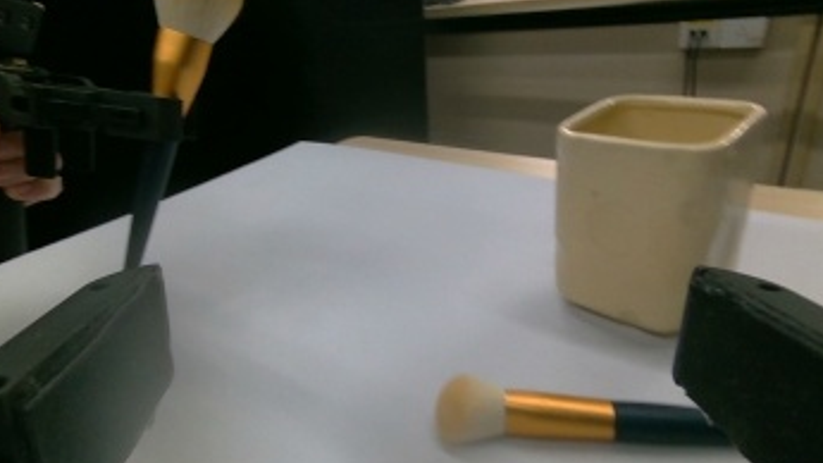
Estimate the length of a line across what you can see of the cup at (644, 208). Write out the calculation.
True size: about 13.1 cm
Edge pixels: (623, 321), (666, 96)
Size in the image = sqrt((666 - 623)^2 + (321 - 96)^2) = 229 px
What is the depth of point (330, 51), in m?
1.501
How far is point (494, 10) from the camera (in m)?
1.228
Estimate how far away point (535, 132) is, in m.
1.653
